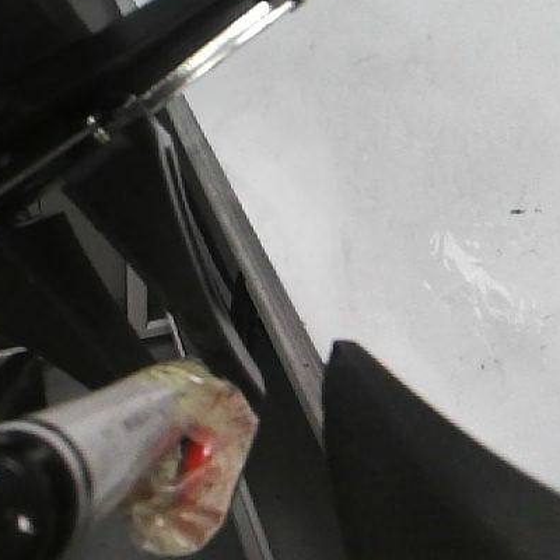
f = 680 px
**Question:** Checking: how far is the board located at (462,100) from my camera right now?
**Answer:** about 37.6 cm

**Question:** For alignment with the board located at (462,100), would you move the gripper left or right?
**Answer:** right

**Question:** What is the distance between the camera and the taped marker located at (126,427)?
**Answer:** about 8.7 cm

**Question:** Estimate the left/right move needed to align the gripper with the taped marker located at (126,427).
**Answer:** left: 0.9 cm

